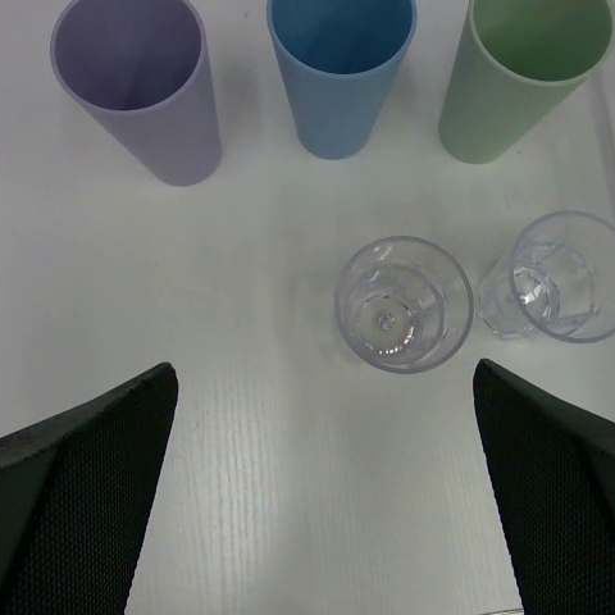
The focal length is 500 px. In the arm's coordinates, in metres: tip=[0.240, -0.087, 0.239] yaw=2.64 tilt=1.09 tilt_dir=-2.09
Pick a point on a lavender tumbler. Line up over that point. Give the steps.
Lavender tumbler: pixel (130, 58)
Going straight down, the gripper lands at: (314, 399)
Gap right in the picture ≈ -0.123 m
Gap up in the picture ≈ 0.221 m
Picture right, in the arm's axes = (cos(yaw), sin(yaw)) = (cos(2.64), sin(2.64)) = (-0.877, 0.481)
Picture up, in the arm's axes = (-sin(yaw), cos(yaw)) = (-0.481, -0.877)
Move = gap right × picture right + gap up × picture up = -0.123 × (-0.877, 0.481) + 0.221 × (-0.481, -0.877) = (0.002, -0.253) m
New position = tip + move = (0.240, -0.087) + (0.002, -0.253) = (0.242, -0.340) m
Distance to move = √(0.002² + (-0.253)²) = 0.253 m
Lined up already (within 0.02 m)? 0.253 ≥ 0.02, so no
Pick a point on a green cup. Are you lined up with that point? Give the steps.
Green cup: pixel (525, 51)
Going straight down, the gripper lands at: (314, 399)
Gap right in the picture ≈ 0.149 m
Gap up in the picture ≈ 0.237 m
Picture right, in the arm's axes = (cos(yaw), sin(yaw)) = (cos(2.64), sin(2.64)) = (-0.877, 0.481)
Picture up, in the arm's axes = (-sin(yaw), cos(yaw)) = (-0.481, -0.877)
Move = gap right × picture right + gap up × picture up = 0.149 × (-0.877, 0.481) + 0.237 × (-0.481, -0.877) = (-0.245, -0.136) m
New position = tip + move = (0.240, -0.087) + (-0.245, -0.136) = (-0.005, -0.223) m
Distance to move = √((-0.245)² + (-0.136)²) = 0.280 m
Lined up (within 0.02 m)? 0.280 ≥ 0.02, so no
